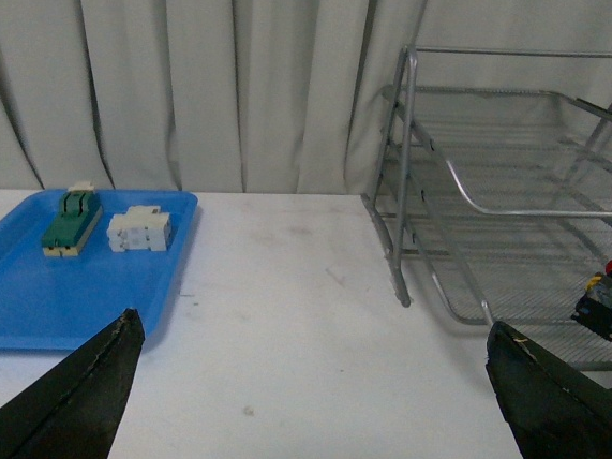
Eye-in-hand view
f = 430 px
> Is the rack near (408, 178) to the gripper's left or to its right?
To reach the rack near (408, 178), the hand has to go right.
> How much farther forward along the tool axis is the rack near (408, 178) than the fingertips (m)?
Depth-wise, along the approach, the rack near (408, 178) lies in front of the fingers by 0.395 m.
